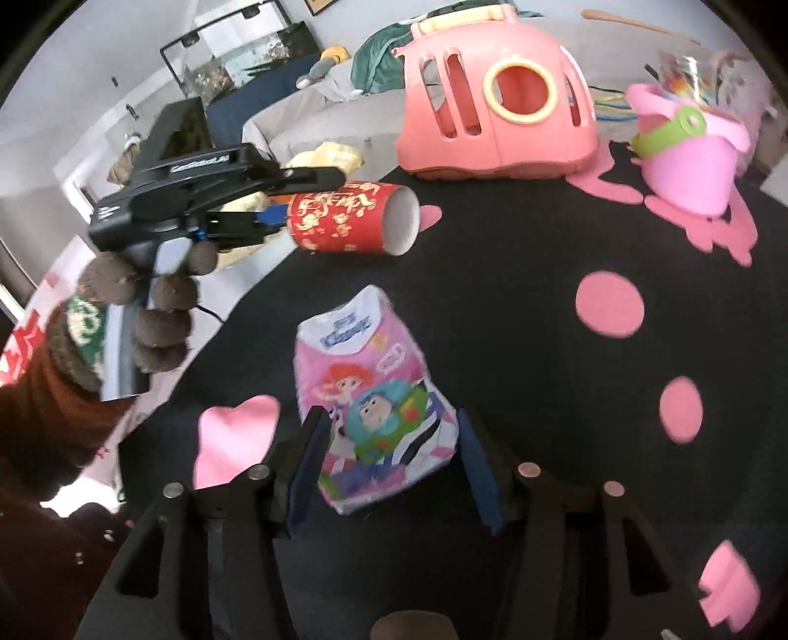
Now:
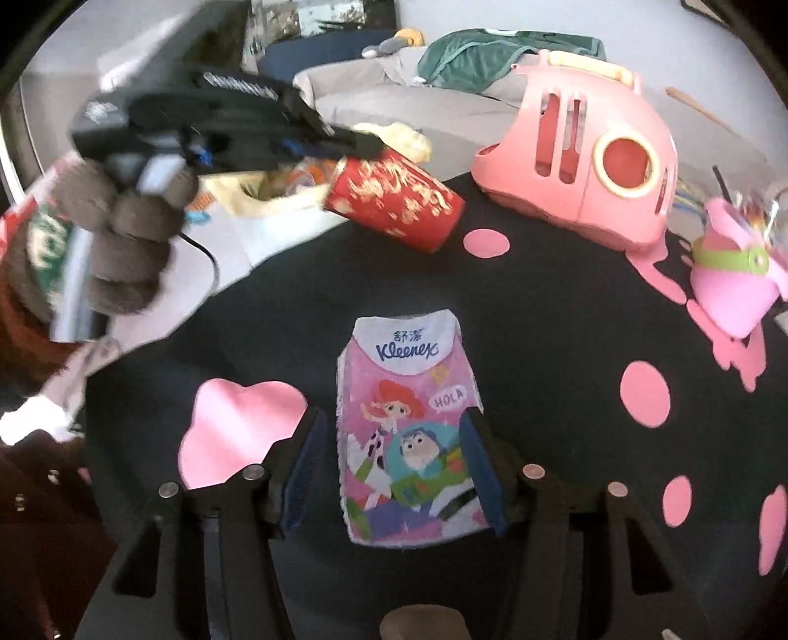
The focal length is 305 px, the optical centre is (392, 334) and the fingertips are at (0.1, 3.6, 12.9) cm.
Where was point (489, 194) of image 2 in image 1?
[417, 174]
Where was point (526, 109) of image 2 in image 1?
[414, 85]
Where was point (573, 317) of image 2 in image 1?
[511, 253]
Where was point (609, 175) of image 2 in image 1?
[510, 109]
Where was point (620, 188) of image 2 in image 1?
[526, 116]
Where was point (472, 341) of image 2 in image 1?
[410, 307]
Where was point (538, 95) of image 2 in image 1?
[416, 67]
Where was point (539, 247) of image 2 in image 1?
[472, 204]
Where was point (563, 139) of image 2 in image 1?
[454, 95]
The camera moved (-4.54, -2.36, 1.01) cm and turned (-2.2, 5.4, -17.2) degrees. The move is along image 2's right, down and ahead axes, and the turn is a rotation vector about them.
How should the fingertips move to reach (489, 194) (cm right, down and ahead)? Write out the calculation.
Same point in image 1: (417, 174)
Lens distortion: large, but it has little effect on this depth
Corrected for the turn = (417, 174) rotated by (2.2, -5.4, 17.2) degrees = (437, 171)
Shift in x = 437 - 489 = -52 px
Pixels from centre = 437 - 392 = 45 px
Depth = (focal length × move right - pixels from centre × move ahead) / shift = (305 × (-4.54) - 45 × 1.01) / (-52) = (-1384.7 - 45.45) / (-52) = -1430.15 / (-52) = 27.5 cm
Right of the camera ≈ 9.9 cm
Down from the camera ≈ -14.3 cm
Offset = (right, down, depth) - fingertips = (9.9, -14.3, 27.5) - (0.1, 3.6, 12.9) = (9.8, -17.9, 14.6) cm
Between the fingers? no
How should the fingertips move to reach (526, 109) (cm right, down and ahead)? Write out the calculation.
Same point in image 1: (414, 85)
Lens distortion: too large to triangulate
Depth ≈ 17.3 cm
Right of the camera ≈ 10.6 cm
Down from the camera ≈ -17.8 cm
Offset = (right, down, depth) - fingertips = (10.6, -17.8, 17.3) - (0.1, 3.6, 12.9) = (10.5, -21.4, 4.4) cm
Between the fingers? no
